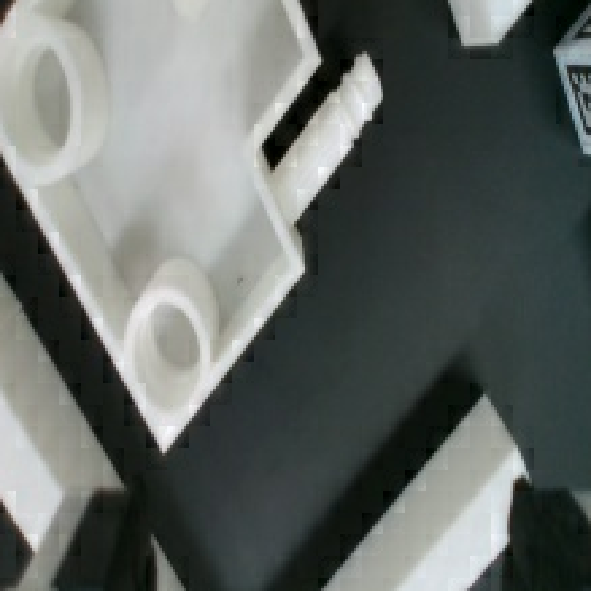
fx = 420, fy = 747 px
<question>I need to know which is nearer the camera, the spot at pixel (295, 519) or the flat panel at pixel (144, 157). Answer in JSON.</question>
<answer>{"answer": "flat panel at pixel (144, 157)"}</answer>
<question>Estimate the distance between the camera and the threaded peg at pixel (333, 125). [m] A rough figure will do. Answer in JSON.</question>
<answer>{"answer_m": 0.16}</answer>
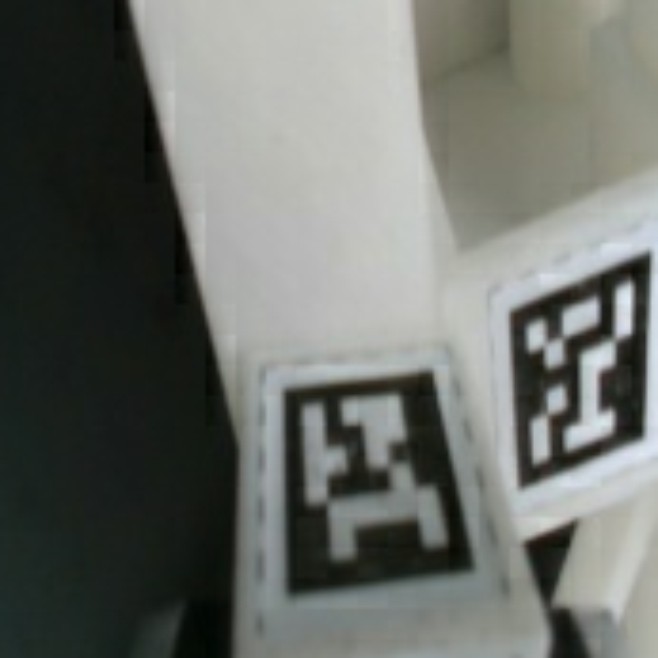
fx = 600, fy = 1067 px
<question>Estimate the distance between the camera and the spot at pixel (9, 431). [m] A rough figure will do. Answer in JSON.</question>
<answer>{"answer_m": 0.19}</answer>
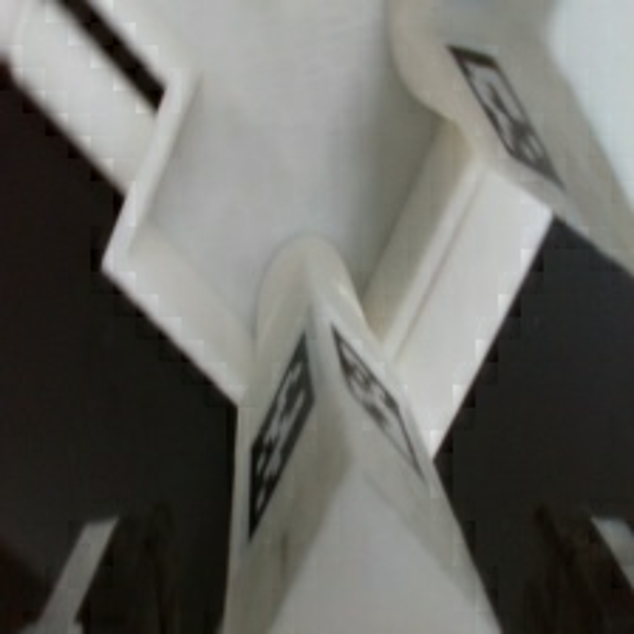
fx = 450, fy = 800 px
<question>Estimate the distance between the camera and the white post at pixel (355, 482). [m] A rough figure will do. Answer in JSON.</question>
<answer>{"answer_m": 0.06}</answer>
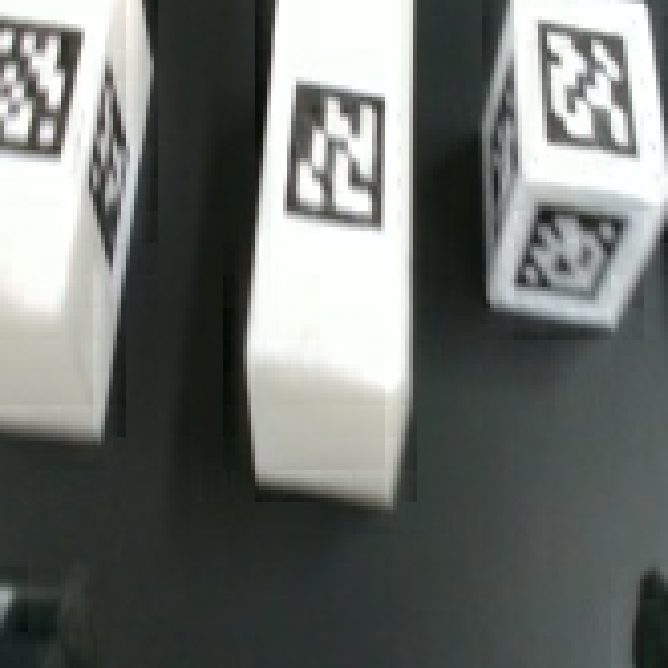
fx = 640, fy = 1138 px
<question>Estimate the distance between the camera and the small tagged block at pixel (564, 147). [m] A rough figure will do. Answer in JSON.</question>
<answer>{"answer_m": 0.14}</answer>
